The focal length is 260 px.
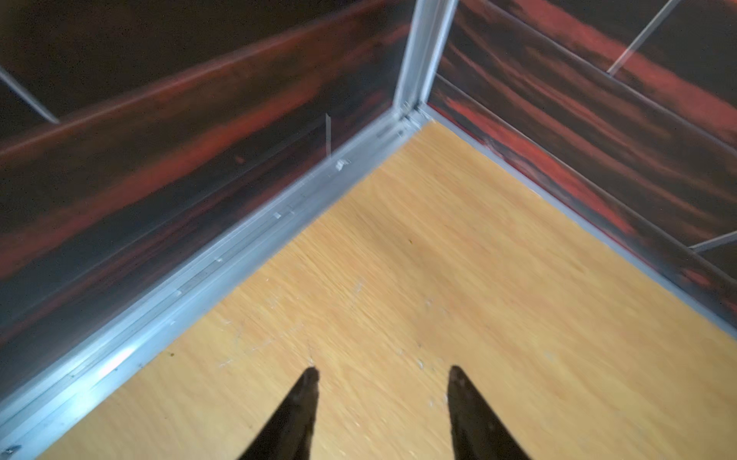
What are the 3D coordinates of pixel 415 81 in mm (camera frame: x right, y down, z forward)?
(65, -240, 437)

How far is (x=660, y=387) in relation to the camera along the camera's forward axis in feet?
1.008

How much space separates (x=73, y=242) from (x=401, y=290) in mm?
309

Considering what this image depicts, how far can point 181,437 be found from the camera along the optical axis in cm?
22.6

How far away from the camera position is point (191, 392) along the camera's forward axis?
0.241 m

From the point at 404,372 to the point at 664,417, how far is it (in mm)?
305

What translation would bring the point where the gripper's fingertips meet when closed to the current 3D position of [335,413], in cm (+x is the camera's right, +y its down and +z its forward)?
(-4.0, 11.3, 15.4)

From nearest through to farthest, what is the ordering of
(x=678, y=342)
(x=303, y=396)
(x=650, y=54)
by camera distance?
(x=303, y=396), (x=650, y=54), (x=678, y=342)

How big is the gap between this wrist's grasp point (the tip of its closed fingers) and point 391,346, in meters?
0.200

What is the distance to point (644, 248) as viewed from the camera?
36.8 cm

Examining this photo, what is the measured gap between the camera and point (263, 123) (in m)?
0.296

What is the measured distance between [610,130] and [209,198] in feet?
1.586

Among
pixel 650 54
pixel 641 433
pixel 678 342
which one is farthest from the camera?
pixel 678 342

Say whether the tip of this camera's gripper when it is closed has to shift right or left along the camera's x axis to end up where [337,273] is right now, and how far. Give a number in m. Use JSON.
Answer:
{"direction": "left", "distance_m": 0.048}

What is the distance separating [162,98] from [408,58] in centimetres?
34.8

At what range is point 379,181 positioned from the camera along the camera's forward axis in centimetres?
38.4

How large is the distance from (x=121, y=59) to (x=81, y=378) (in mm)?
265

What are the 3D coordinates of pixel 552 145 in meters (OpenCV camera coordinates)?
(0.245, -0.115, 0.360)

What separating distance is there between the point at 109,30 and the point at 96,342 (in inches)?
10.37

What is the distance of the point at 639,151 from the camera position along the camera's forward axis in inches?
12.00

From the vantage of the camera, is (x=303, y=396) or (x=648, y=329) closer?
(x=303, y=396)

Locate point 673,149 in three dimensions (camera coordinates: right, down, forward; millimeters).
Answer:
(325, -87, 283)

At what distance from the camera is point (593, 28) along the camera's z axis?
0.264 metres

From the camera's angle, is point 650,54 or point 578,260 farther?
point 578,260

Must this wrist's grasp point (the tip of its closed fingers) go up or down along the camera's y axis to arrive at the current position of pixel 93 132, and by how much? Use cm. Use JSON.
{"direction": "up", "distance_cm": 11.8}

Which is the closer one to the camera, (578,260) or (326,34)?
(326,34)

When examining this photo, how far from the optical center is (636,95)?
27.4 centimetres
